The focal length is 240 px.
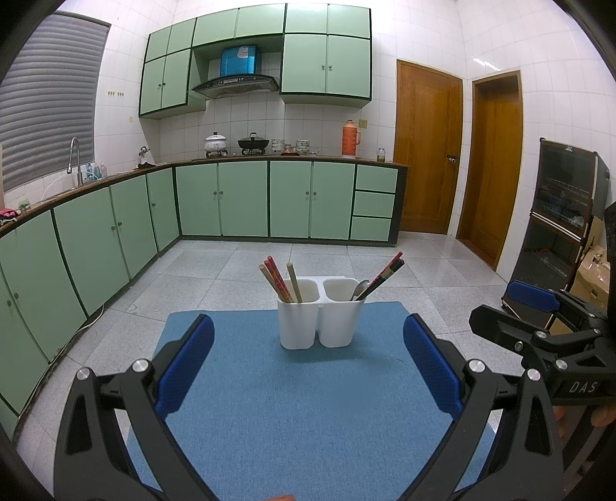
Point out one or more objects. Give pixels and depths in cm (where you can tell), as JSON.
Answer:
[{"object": "blue mat", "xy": [293, 405], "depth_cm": 31.4}, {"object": "metal spoon", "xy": [360, 289]}, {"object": "white two-compartment utensil holder", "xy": [320, 322], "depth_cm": 41.0}, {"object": "grey tiled floor", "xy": [231, 270], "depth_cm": 169.7}, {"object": "dark cabinet", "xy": [566, 208]}]

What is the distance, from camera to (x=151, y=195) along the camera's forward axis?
1573 mm

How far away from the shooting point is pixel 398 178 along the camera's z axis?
74.54 inches

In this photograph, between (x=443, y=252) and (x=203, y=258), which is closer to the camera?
(x=203, y=258)

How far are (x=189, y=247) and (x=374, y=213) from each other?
1730 millimetres

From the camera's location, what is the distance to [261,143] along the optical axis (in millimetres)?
2018

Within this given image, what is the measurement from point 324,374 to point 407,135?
2.601 m

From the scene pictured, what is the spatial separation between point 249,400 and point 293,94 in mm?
2137

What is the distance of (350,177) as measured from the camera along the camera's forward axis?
1.911 meters

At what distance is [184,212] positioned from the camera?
205.2 centimetres

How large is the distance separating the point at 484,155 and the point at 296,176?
225.8 centimetres

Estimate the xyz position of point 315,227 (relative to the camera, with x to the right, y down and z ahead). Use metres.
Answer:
(0.052, -0.223, 2.116)

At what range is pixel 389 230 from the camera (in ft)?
6.904

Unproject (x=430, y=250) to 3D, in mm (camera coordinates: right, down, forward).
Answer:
(1223, -22, 2177)

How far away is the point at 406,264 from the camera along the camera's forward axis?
6.162ft

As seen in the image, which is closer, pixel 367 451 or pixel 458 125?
pixel 367 451

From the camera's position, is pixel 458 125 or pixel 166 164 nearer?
pixel 166 164

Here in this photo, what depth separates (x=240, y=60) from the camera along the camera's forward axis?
5.392ft
